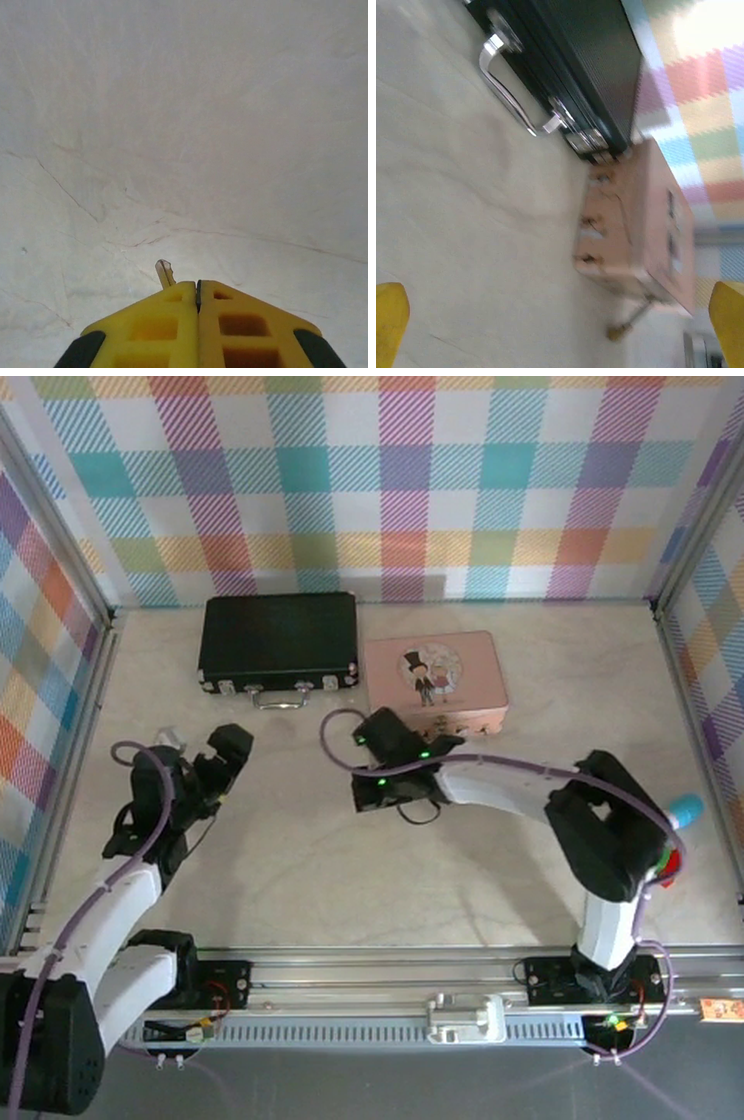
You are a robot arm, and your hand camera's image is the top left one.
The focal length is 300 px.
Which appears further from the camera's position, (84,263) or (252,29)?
(84,263)

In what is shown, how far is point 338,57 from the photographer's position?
11.9 cm

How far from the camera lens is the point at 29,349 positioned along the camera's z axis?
19.4 centimetres

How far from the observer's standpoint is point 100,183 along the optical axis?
0.168 m

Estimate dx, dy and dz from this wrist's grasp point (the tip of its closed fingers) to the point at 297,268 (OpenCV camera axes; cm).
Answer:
(4.4, 0.1, 3.5)

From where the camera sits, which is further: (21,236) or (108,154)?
(21,236)

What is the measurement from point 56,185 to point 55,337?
93mm

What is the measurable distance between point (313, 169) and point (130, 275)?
10.6 centimetres

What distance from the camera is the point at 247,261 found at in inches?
5.35

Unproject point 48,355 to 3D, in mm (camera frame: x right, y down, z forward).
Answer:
(-84, 106, 187)

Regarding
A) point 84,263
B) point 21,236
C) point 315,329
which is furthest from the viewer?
point 21,236

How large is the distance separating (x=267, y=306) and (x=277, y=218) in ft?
0.206

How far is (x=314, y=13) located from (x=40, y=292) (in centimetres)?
21.0

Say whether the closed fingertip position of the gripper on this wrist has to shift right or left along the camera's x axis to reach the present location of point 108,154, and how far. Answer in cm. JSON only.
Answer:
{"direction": "left", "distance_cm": 4.5}

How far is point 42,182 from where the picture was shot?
0.186 metres

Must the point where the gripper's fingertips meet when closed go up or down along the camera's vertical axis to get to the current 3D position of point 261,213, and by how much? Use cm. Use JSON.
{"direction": "up", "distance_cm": 2.2}

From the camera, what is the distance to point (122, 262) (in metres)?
0.163

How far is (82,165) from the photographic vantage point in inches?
6.81

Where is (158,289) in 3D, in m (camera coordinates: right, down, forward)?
(-0.013, 0.055, 0.155)

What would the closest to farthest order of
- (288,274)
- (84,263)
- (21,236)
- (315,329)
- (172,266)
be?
(315,329), (288,274), (172,266), (84,263), (21,236)

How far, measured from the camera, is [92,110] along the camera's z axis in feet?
0.555

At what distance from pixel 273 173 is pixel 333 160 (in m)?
0.025

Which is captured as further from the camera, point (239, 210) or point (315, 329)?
point (239, 210)

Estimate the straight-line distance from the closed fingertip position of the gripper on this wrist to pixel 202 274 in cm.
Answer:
5.3

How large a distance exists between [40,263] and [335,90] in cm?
18.7

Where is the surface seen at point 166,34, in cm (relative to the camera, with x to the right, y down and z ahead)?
(-0.8, -7.4, 14.9)

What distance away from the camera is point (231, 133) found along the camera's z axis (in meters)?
0.137
